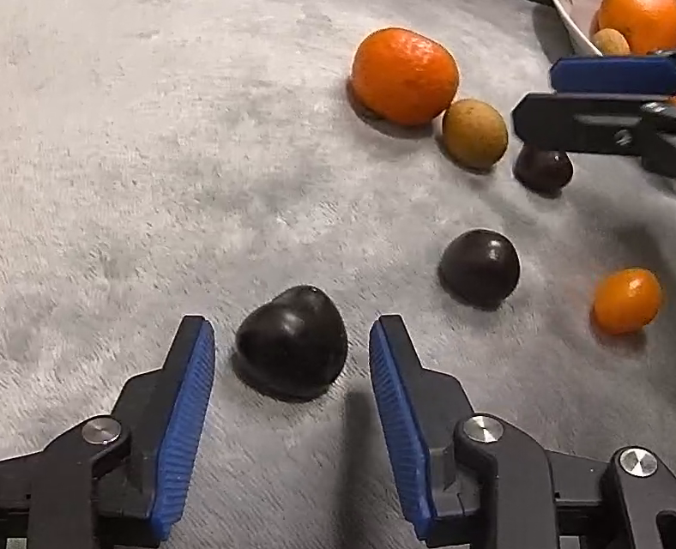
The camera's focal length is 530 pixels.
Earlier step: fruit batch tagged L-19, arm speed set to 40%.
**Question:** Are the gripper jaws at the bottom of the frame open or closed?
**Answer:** The gripper is open.

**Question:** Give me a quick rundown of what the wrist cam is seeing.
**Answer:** Several fruits are scattered on a soft grey surface: dark plum-like ones, orange ones and a round tan one. A pale bowl with more fruit is partly visible in the top right corner. Black gripper fingers with blue pads show at the bottom, and another black and blue piece of hardware comes in from the right.

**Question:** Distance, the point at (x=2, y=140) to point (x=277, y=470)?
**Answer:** 13 cm

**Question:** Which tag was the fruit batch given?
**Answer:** The fruit batch was tagged L-19.

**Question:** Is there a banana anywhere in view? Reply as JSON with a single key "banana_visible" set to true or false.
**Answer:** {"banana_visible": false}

